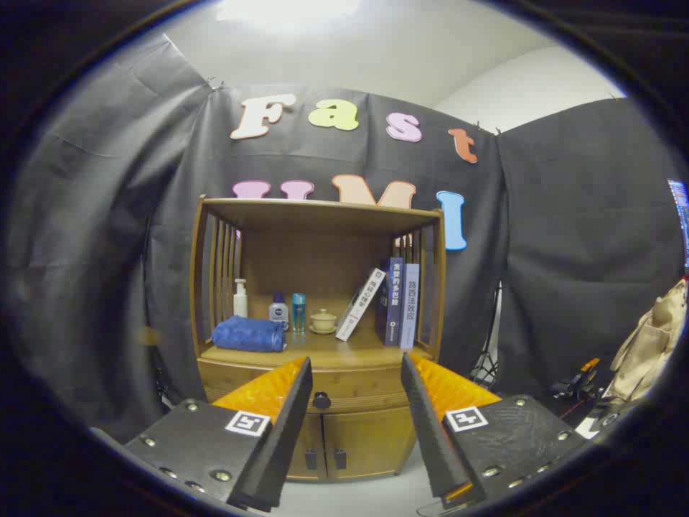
the slim translucent blue bottle at <298, 311> camera distance = 68.7 centimetres.
the rolled blue towel at <250, 334> depth from viewpoint = 47.6 centimetres.
deeper of point <173, 253> and the white book at <361, 305> = Point <173, 253>.
the white pump bottle at <240, 299>–the upright dark blue book at <392, 301> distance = 44.0 centimetres.
the white pump bottle at <240, 299> depth estimate = 64.7 centimetres.
